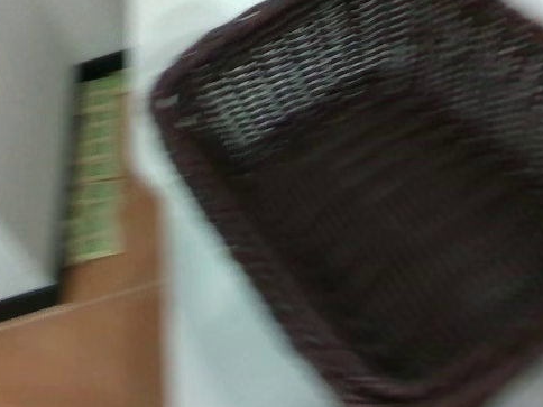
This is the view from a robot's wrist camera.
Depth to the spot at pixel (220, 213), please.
37.4 centimeters
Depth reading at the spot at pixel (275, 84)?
48.7 centimeters
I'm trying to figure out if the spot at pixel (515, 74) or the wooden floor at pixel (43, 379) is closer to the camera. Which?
The spot at pixel (515, 74)
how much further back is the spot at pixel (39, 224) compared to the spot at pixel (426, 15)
82.8 centimeters
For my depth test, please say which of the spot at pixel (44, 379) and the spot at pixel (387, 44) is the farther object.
The spot at pixel (44, 379)
